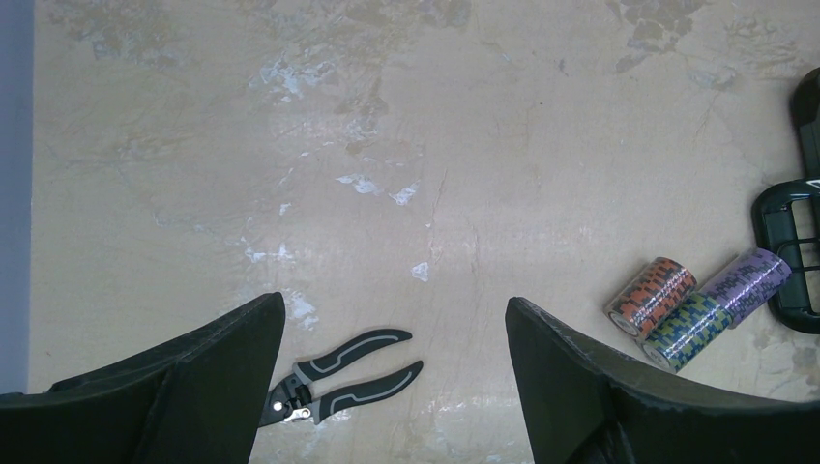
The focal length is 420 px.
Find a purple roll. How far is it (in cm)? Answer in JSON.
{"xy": [752, 277], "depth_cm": 35.5}
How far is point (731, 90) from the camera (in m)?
0.400
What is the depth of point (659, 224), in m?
0.390
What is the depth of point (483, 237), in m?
0.380
